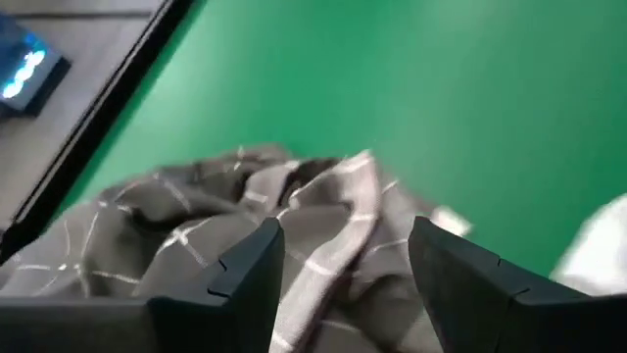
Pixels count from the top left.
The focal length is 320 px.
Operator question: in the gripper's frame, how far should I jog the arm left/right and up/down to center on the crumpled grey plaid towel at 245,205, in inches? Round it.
The gripper should go 2 in left and 1 in down.
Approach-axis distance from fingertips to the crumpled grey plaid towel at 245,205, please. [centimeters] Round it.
Around 8 cm forward.
